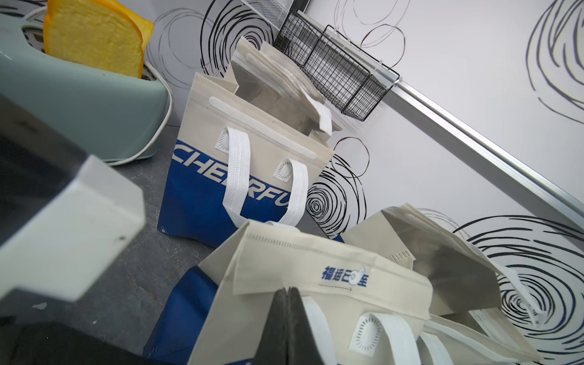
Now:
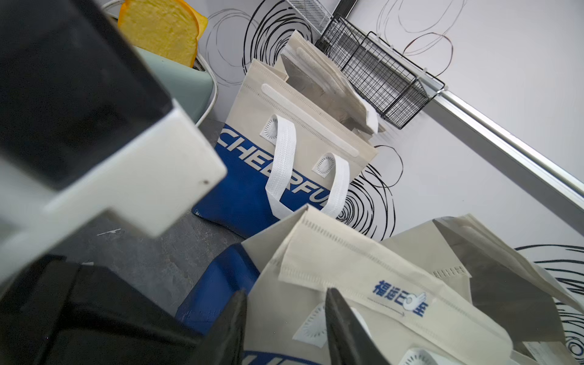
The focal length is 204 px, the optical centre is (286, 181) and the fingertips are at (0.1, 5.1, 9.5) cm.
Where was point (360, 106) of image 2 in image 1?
[314, 109]
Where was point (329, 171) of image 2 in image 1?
[290, 175]
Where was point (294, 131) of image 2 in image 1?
[248, 143]
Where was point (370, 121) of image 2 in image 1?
[323, 124]
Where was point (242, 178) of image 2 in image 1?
[203, 191]
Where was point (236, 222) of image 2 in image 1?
[204, 234]
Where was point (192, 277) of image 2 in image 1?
[162, 298]
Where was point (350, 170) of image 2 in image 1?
[309, 173]
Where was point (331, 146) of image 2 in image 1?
[288, 151]
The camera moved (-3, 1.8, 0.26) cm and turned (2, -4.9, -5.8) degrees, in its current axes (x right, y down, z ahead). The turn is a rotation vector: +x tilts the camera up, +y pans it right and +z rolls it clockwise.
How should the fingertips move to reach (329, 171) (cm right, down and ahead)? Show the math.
In image 1: (290, 175)
Lens distortion: small
With the camera's turn undone = (290, 175) rotated by (-2, 4.9, 5.8) degrees = (308, 183)
Parallax in x = 308 - 329 = -21 px
Pixels from centre = 308 - 286 = 22 px
Depth = (focal length * move right - pixels from centre * move ahead) / parallax = (204 * (-3) - 22 * 0.26) / (-21) = (-612 - 5.72) / (-21) = -617.72 / (-21) = 29.4 cm
Right of the camera = (x - centre x) * depth / focal length = (329 - 286) * 29.4 / 204 = 6.2 cm
Down from the camera = (y - centre y) * depth / focal length = (171 - 181) * 29.4 / 204 = -1.4 cm
Offset = (right, down, depth) - fingertips = (6.2, -1.4, 29.4) - (0.1, 5.1, 9.5) = (6.1, -6.5, 19.9) cm
Would closing now pinch that exact spot? no
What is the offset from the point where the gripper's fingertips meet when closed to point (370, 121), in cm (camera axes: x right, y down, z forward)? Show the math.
In image 1: (323, 124)
Lens distortion: small
With the camera's turn undone = (323, 124) rotated by (-2, 4.9, 5.8) degrees = (346, 135)
Parallax in x = 346 - 370 = -24 px
Pixels from centre = 346 - 286 = 60 px
Depth = (focal length * move right - pixels from centre * move ahead) / parallax = (204 * (-3) - 60 * 0.26) / (-24) = (-612 - 15.6) / (-24) = -627.6 / (-24) = 26.2 cm
Right of the camera ~ 10.9 cm
Down from the camera ~ -7.3 cm
Offset = (right, down, depth) - fingertips = (10.9, -7.3, 26.2) - (0.1, 5.1, 9.5) = (10.8, -12.4, 16.7) cm
Would closing now pinch that exact spot? no
